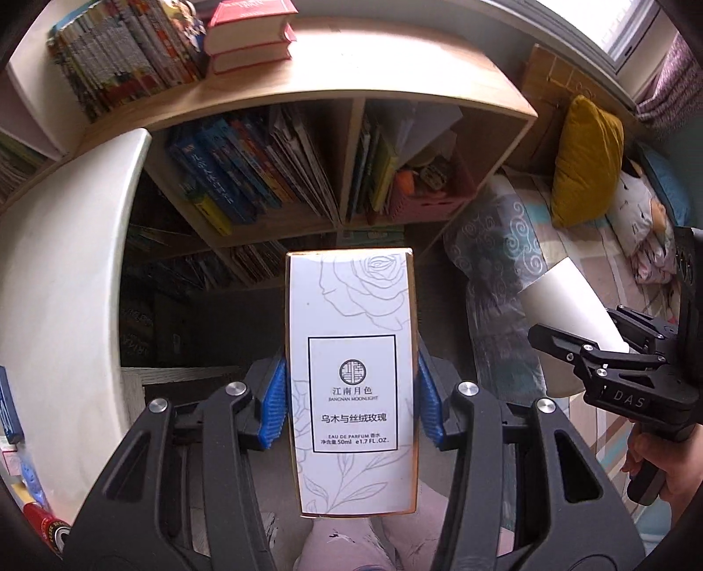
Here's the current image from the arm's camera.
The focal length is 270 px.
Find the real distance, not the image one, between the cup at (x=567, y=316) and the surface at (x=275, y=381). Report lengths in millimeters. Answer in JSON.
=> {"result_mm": 176}
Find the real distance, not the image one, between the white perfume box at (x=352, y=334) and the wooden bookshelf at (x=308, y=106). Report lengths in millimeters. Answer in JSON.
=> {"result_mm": 393}
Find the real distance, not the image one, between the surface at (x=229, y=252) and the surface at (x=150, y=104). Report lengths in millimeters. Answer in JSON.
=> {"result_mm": 456}
